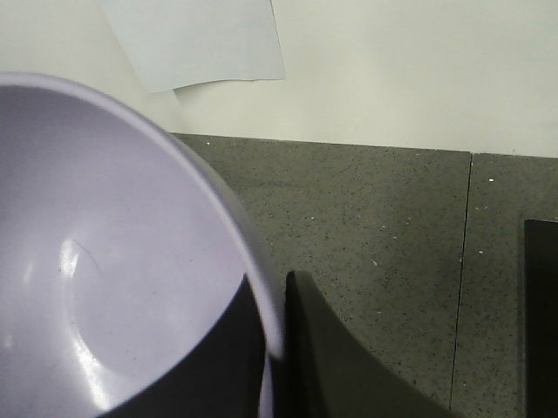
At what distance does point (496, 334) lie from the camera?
41.7cm

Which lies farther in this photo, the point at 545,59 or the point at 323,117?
the point at 323,117

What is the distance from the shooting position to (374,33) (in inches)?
19.41

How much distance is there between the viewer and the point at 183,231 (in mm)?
145

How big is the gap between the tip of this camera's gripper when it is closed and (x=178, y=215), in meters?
0.047

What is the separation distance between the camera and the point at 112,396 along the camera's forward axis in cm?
15.6

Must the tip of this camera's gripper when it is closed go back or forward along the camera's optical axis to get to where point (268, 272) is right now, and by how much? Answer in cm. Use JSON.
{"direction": "back", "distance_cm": 2.2}

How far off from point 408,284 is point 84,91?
42.6 centimetres

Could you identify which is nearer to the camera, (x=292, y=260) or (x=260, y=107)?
(x=292, y=260)

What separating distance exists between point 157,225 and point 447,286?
1.276ft

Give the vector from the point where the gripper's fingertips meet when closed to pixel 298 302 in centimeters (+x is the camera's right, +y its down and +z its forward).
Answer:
(0.4, -0.6, -2.4)

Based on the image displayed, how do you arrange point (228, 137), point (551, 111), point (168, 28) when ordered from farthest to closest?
point (228, 137), point (168, 28), point (551, 111)

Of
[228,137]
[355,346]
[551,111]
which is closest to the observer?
[355,346]

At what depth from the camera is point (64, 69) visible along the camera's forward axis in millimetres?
716

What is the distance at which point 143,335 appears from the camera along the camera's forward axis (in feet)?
0.516

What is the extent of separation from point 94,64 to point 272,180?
0.343m

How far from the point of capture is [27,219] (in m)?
0.156

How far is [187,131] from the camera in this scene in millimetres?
732

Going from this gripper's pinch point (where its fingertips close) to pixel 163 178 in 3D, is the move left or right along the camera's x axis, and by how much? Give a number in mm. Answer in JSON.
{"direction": "left", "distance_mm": 37}

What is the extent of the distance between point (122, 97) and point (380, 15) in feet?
1.466

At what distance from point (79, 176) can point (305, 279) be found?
89mm

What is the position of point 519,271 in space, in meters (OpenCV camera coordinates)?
(0.250, 0.079, 0.453)

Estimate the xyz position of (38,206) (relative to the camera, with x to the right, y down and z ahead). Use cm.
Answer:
(-8.6, 0.4, 15.5)

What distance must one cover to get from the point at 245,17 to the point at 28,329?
449 millimetres

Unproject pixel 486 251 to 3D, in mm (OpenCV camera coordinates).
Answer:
(227, 61, 476)

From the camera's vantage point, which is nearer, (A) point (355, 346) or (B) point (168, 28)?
(A) point (355, 346)

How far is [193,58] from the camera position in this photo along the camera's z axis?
0.569 m
